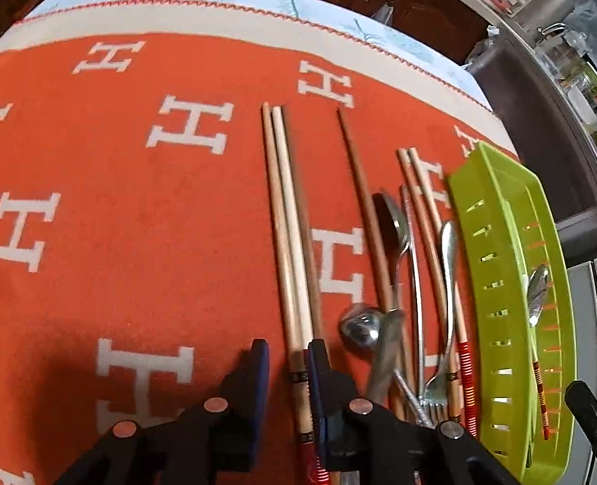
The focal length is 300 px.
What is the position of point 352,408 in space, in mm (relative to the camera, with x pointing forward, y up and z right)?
(73, -46, 16)

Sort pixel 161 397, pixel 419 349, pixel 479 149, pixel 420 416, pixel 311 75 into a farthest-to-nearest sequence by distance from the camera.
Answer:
pixel 311 75
pixel 479 149
pixel 419 349
pixel 420 416
pixel 161 397

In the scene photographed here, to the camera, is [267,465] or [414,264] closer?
[267,465]

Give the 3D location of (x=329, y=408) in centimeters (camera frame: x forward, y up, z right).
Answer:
(7.6, -4.8, 1.0)

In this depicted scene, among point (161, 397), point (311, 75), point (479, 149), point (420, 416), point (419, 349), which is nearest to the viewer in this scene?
point (161, 397)

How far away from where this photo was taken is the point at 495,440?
0.464 ft

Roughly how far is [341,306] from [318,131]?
117 millimetres

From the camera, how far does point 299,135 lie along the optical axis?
187mm

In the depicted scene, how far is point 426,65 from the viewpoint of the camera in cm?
32.5

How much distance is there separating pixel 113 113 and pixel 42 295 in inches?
4.58

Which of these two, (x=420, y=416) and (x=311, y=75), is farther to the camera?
(x=311, y=75)

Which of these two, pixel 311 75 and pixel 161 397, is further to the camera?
pixel 311 75

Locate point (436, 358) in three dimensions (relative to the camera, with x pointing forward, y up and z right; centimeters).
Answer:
(16.6, -7.2, 9.0)

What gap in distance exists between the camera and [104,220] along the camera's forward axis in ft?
0.42

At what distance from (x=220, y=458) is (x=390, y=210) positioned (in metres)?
0.15

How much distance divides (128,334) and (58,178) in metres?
0.10

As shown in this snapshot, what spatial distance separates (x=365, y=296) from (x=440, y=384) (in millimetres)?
80

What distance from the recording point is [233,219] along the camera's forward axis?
0.498 feet

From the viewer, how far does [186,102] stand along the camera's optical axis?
0.553 feet

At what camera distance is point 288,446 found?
0.12 meters

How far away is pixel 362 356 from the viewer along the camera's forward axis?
150mm

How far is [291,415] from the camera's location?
0.13 meters

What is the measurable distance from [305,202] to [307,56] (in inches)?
6.17
